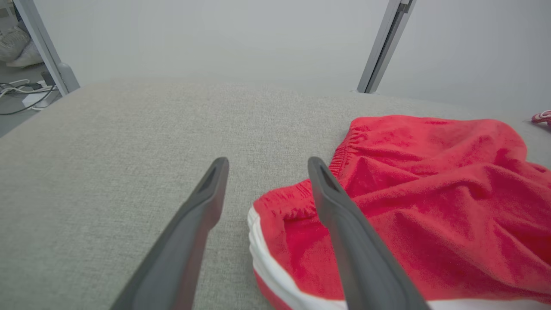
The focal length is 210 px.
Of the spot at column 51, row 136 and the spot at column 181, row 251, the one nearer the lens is the spot at column 181, row 251.
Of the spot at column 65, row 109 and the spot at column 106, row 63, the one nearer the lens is the spot at column 65, row 109.
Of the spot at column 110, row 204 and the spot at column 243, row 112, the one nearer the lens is the spot at column 110, row 204.
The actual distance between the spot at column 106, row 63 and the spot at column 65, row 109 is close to 51 cm.
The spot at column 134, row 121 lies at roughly 26 cm from the camera.
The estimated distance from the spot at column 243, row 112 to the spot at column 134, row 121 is 14 cm.
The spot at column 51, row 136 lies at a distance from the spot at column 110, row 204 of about 15 cm.
